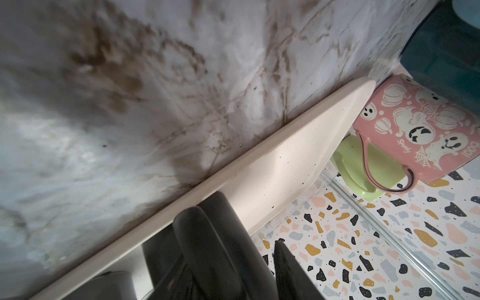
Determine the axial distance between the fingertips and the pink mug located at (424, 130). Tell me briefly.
About 4.9 inches along the axis.
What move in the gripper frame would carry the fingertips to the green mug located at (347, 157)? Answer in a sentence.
Go 7.9 inches to the right, 1.9 inches down and 8.1 inches forward.
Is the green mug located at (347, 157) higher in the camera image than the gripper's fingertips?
Yes.
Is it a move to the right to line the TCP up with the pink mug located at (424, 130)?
yes
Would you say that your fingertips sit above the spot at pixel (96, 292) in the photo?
Yes.
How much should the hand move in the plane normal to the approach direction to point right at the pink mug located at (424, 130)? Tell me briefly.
You'd move 8.6 inches to the right and 1.1 inches up.
